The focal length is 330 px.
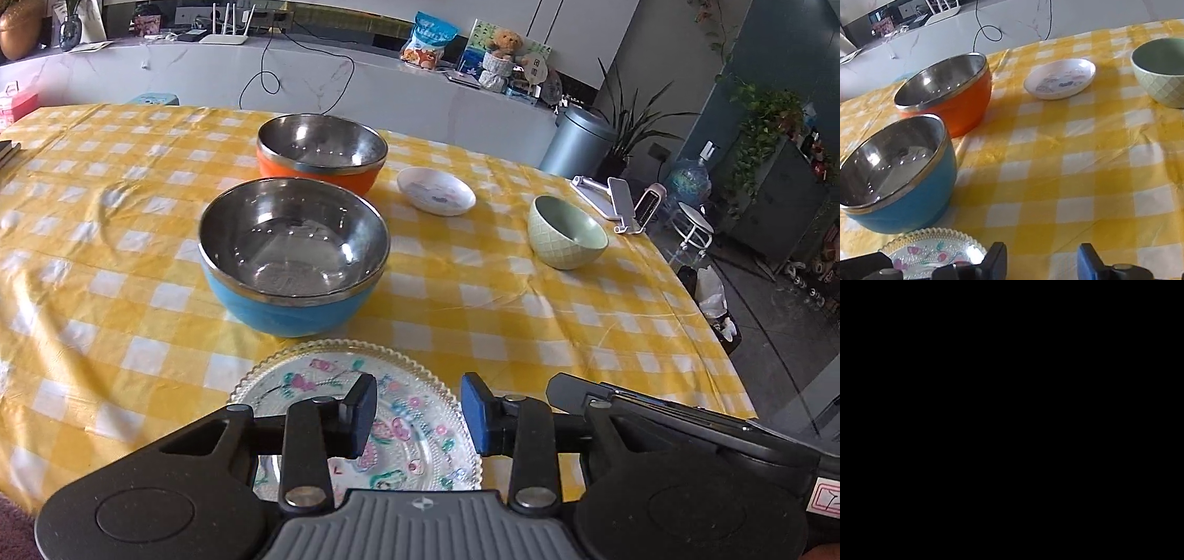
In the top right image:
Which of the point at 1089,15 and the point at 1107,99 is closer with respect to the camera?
the point at 1107,99

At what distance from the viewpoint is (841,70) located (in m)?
1.837

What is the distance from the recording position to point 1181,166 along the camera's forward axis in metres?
0.253

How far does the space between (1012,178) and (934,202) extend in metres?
0.080

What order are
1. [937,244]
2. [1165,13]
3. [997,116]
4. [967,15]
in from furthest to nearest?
[967,15] > [1165,13] > [997,116] > [937,244]

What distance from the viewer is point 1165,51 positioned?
33.6cm

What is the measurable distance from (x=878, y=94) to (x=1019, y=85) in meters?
0.361

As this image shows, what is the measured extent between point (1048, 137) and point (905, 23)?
174.5 centimetres

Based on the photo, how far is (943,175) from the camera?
0.880 feet

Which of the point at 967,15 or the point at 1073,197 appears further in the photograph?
the point at 967,15

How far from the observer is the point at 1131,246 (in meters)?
0.212

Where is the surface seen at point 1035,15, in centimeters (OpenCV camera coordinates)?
(9.9, -58.6, 148.6)

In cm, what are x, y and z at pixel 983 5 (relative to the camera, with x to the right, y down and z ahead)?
(-14.4, -65.1, 152.1)

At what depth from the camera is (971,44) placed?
5.313ft

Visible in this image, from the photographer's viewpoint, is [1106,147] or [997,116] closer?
[1106,147]

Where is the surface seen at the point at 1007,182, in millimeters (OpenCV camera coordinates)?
(-4, 39, 310)

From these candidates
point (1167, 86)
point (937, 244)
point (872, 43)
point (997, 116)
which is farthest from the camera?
point (872, 43)

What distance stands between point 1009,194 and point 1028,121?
0.365 ft

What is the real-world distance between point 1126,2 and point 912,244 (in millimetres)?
1447

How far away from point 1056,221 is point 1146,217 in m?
0.070

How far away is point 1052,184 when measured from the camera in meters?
0.288

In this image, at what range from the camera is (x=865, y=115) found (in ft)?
1.934

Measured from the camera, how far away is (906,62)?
68.34 inches
